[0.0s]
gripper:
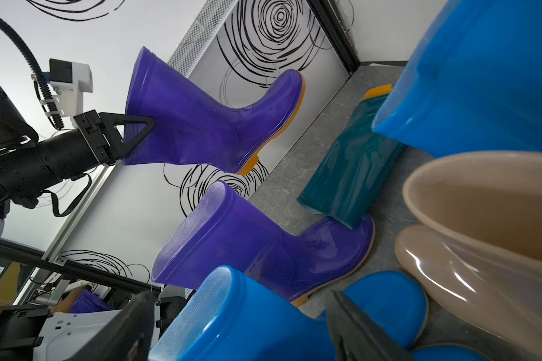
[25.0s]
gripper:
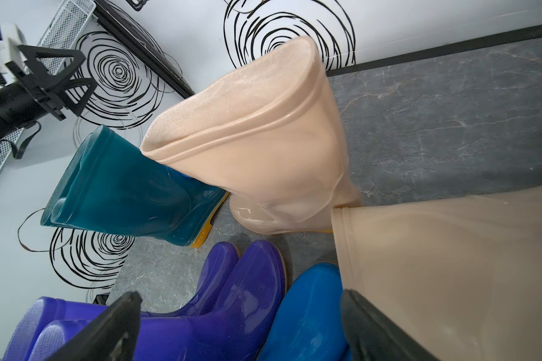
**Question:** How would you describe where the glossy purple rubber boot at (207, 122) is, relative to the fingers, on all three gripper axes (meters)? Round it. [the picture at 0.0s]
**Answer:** 0.07m to the left, 0.01m up and 0.33m forward

